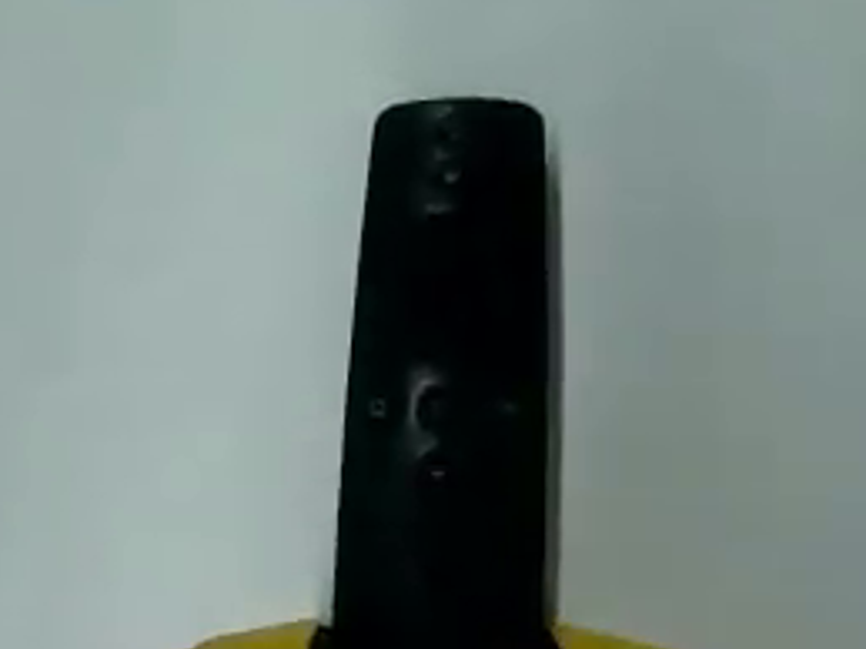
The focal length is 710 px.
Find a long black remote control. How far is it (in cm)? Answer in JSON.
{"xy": [429, 647], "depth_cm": 11.3}
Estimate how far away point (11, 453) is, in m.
0.14
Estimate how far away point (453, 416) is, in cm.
12.7
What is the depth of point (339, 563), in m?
0.12
